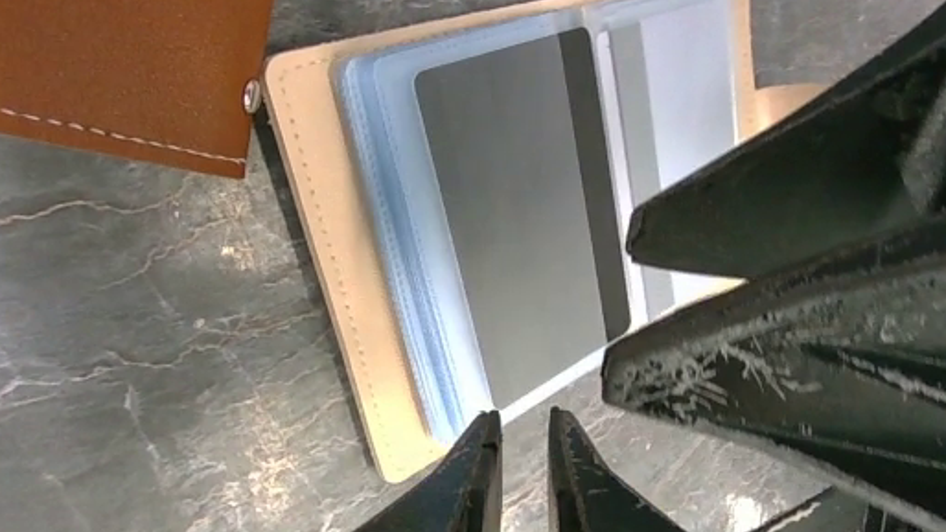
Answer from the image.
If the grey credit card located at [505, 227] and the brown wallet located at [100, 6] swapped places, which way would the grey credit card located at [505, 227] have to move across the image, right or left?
left
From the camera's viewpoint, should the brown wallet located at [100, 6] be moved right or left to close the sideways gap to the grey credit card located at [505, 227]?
right
